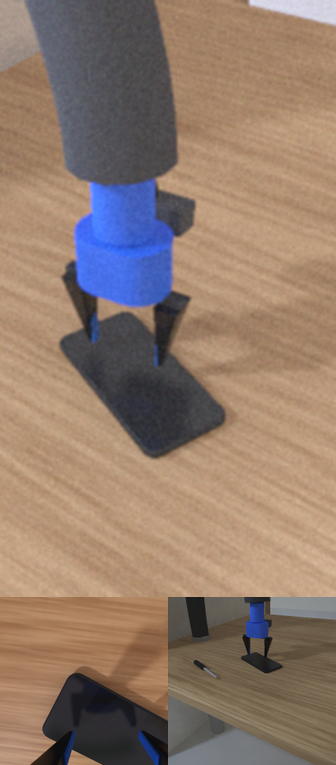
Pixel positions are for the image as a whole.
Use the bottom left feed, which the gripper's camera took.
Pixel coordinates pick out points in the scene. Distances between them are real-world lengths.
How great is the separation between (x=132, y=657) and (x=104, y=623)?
40 millimetres

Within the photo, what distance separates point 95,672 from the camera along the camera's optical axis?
10.1cm

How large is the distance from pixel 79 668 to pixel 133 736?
84 mm

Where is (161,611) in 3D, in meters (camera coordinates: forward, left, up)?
(0.087, -0.069, 0.062)

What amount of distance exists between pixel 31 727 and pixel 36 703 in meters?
0.03

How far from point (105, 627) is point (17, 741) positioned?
14.8 centimetres

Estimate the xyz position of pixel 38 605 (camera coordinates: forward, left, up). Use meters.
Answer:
(0.098, 0.040, 0.067)

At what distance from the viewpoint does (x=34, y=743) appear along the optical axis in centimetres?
11.8

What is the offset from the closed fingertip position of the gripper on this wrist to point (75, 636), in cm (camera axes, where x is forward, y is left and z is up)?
(0.7, 2.7, 8.8)

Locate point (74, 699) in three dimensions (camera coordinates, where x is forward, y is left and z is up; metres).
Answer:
(0.098, 0.009, -0.017)

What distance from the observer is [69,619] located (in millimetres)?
96

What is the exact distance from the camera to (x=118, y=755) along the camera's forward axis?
0.333ft

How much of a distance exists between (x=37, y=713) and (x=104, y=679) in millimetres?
77

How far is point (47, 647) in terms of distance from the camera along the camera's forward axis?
0.10 metres

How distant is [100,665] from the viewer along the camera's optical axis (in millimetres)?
99

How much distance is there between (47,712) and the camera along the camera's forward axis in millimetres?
112

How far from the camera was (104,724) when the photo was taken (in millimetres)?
98

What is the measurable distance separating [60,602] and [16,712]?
115mm

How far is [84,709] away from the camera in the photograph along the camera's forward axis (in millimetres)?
98
